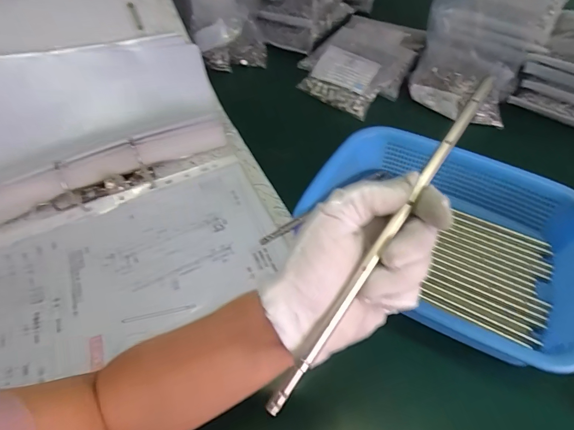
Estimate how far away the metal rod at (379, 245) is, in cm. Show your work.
Edge pixels: (491, 78), (269, 412)
Physical size ≈ 22.8 cm
Apparent size = sqrt((491 - 269)^2 + (412 - 78)^2) = 401 px
Focal length ≈ 360 px
Distance = focal length * physical size / apparent size = 360 * 22.8 / 401 = 20.5 cm
